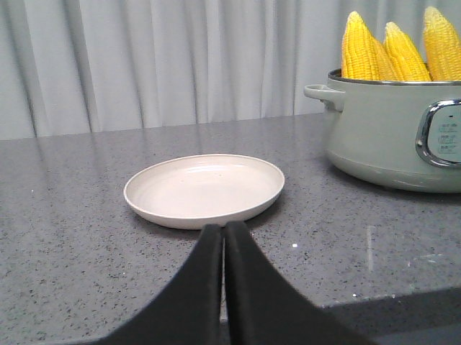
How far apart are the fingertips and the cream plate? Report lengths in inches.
approximately 13.4 inches
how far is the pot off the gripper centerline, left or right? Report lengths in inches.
7.6 inches right
